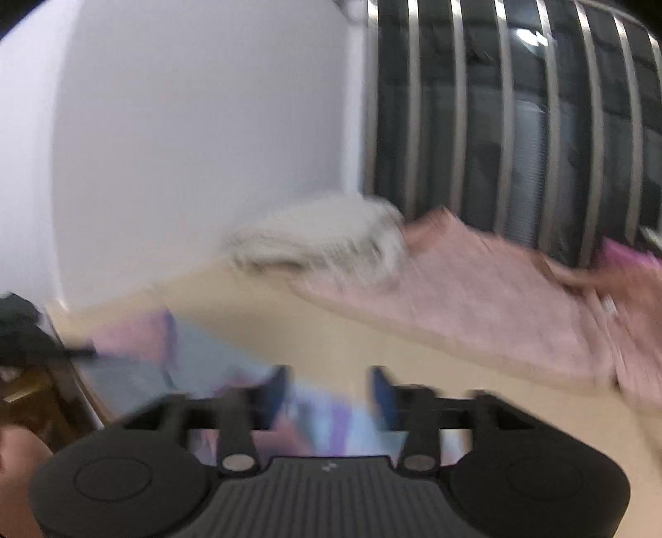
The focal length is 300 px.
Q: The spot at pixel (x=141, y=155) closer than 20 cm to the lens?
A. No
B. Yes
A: A
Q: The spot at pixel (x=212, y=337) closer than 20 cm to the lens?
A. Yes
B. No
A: B
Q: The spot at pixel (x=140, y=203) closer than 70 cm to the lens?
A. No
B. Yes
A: B
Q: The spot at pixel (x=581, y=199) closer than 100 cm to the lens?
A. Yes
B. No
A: A
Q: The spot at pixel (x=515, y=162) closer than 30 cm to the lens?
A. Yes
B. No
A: B
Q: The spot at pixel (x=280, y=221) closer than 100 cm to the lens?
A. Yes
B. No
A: A
